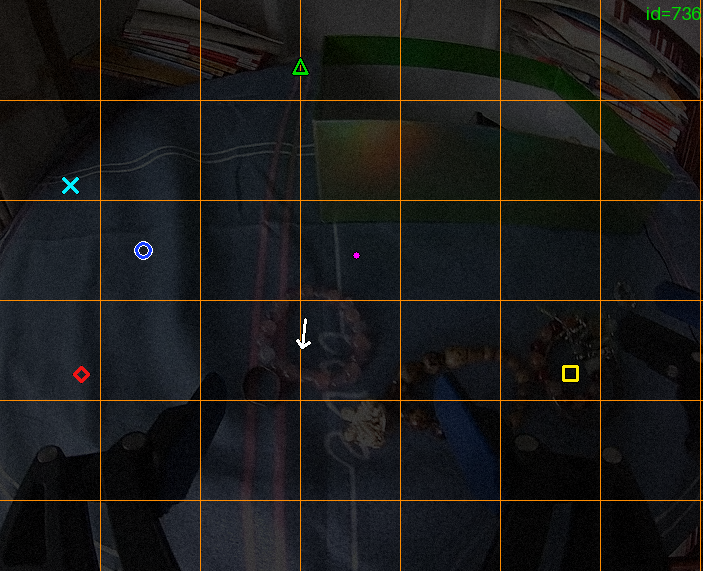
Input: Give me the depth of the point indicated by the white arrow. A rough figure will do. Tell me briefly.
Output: About 16 centimetres.
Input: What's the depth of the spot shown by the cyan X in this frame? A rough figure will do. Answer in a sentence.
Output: It's roughly 25 centimetres from the lens.
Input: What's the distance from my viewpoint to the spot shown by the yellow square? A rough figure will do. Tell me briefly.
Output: 15 centimetres or so.
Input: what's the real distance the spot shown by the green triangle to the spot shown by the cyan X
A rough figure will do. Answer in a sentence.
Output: It comes to 32 centimetres.
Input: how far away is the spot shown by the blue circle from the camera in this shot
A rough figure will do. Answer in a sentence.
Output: It's 19 centimetres away.
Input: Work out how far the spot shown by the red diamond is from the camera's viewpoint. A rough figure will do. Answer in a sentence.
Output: The camera is 14 centimetres from the spot shown by the red diamond.
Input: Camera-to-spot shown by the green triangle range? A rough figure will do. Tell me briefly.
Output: Looks like 36 centimetres.
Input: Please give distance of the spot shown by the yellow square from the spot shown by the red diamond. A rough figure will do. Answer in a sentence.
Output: My estimate is 28 centimetres.
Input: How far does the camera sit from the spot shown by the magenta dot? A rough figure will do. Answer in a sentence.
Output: The spot shown by the magenta dot sits about 19 centimetres away.
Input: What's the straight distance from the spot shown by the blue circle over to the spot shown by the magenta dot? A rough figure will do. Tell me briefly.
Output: roughly 15 centimetres
